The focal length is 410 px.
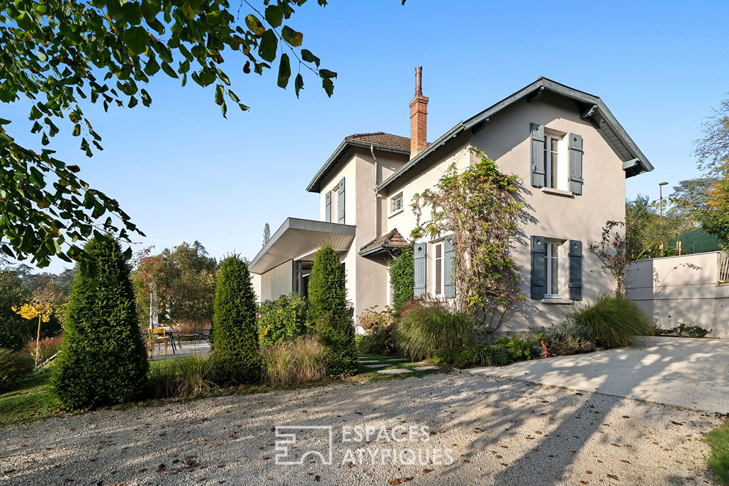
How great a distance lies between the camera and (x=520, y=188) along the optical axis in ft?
34.0

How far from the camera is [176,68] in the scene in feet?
10.2

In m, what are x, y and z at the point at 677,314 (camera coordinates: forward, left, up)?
(12.80, -9.89, -2.27)

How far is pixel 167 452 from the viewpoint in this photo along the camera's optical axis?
402 cm

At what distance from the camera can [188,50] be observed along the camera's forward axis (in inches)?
99.0

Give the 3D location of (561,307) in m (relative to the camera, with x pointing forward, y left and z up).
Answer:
(10.70, -5.20, -1.69)

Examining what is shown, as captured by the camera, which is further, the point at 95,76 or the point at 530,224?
the point at 530,224

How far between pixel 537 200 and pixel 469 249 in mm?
2590

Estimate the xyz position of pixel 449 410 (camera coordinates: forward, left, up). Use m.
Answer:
(5.37, -1.13, -2.22)

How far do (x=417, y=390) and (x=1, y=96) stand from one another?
19.5ft

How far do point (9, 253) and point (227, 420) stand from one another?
314cm

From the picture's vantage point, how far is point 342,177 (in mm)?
14539

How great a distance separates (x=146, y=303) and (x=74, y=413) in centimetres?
1052

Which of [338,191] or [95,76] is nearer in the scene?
[95,76]

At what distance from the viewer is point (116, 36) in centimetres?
319

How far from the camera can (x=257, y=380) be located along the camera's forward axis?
6777 millimetres

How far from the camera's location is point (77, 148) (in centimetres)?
376

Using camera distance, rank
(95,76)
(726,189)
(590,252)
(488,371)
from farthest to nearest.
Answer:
(726,189)
(590,252)
(488,371)
(95,76)

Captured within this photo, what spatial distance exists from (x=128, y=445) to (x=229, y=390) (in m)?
2.18

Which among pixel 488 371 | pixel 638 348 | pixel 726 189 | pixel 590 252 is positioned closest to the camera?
pixel 488 371

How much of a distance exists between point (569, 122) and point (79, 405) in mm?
12716

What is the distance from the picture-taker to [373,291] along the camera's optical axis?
1299 centimetres
